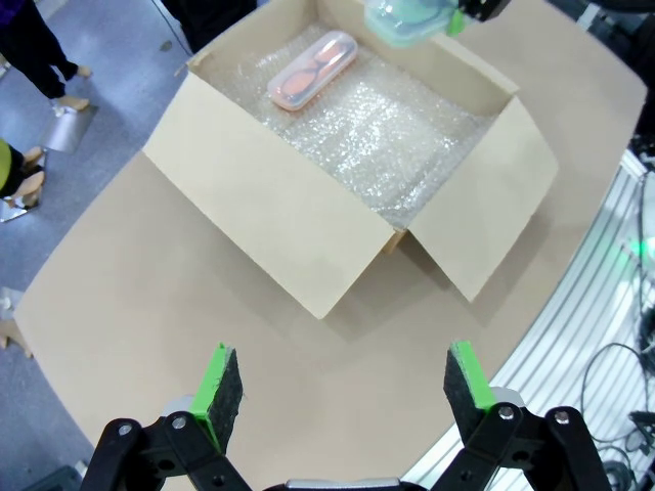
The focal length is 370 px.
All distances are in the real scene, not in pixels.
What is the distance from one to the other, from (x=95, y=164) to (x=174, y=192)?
155.7 centimetres

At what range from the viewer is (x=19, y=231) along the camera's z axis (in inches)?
62.45

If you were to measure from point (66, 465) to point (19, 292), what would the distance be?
3.126 feet

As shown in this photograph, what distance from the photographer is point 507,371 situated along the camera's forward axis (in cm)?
55.8

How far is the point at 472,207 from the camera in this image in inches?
15.21

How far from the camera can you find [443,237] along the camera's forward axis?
0.376 metres

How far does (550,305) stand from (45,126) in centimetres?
260.3

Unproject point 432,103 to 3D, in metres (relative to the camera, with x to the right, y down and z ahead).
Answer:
(0.157, -0.220, 0.508)

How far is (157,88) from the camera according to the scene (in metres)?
1.727

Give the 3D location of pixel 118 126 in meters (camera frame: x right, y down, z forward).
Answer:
(-1.116, -0.667, 1.688)

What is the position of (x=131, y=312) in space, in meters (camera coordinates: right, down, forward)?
(-0.272, 0.085, 0.462)

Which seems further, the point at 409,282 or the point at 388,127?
the point at 388,127

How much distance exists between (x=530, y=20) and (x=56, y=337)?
1.033m

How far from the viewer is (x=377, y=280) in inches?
18.18

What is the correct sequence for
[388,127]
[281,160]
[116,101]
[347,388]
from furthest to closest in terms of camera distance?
[116,101] > [388,127] > [347,388] > [281,160]

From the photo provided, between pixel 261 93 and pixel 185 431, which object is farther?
pixel 261 93

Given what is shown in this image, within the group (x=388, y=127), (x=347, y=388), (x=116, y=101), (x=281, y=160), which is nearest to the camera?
(x=281, y=160)

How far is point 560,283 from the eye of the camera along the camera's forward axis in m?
0.583

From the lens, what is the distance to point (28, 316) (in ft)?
1.521

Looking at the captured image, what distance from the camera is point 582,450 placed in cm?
7.1

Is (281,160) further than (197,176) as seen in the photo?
No

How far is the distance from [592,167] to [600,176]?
0.021m

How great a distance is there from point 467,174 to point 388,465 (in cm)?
36.2
